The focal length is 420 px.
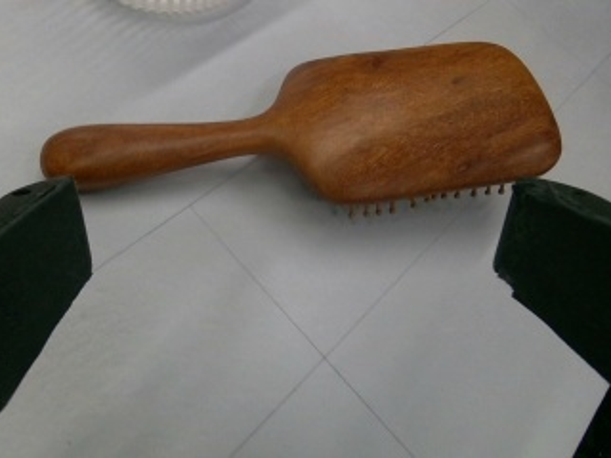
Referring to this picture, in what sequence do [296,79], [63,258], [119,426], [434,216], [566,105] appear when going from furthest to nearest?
[566,105]
[434,216]
[296,79]
[119,426]
[63,258]

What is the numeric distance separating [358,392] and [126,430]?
0.10 meters

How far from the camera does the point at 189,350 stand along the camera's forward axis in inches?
6.59

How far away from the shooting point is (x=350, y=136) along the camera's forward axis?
0.18m

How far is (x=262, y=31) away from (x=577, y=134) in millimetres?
218

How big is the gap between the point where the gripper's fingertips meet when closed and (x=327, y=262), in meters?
0.10

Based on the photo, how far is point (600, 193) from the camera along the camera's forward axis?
274 mm

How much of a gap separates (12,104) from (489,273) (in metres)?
0.26

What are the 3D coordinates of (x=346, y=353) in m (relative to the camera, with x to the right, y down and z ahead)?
(0.018, 0.056, 0.187)

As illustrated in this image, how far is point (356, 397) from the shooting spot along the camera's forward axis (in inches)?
7.10

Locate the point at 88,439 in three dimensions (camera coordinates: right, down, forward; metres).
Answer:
(-0.080, 0.078, 0.144)

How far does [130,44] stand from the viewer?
0.22m

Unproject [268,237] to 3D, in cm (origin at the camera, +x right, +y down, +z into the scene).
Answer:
(-1.8, 0.4, 19.8)

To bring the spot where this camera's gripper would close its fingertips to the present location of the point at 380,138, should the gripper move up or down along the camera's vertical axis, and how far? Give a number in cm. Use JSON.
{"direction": "up", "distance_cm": 3.5}

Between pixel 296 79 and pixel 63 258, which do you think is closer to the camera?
pixel 63 258

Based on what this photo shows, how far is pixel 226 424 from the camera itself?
16.1 cm

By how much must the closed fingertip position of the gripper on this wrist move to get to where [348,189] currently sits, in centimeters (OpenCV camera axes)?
(2.4, -1.2, 7.4)

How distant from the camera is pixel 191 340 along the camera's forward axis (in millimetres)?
169

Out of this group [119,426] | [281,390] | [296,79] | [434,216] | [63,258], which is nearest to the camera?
[63,258]

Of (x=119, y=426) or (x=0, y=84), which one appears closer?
(x=119, y=426)

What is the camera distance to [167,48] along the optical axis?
225mm

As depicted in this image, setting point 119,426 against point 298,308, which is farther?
point 298,308

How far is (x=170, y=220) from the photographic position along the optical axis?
0.19 meters

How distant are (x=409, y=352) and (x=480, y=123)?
0.357 feet

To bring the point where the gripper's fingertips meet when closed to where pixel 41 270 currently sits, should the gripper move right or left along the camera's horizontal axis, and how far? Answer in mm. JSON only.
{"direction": "left", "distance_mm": 41}

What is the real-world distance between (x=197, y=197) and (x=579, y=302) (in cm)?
15.7

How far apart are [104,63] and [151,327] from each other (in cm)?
14.2
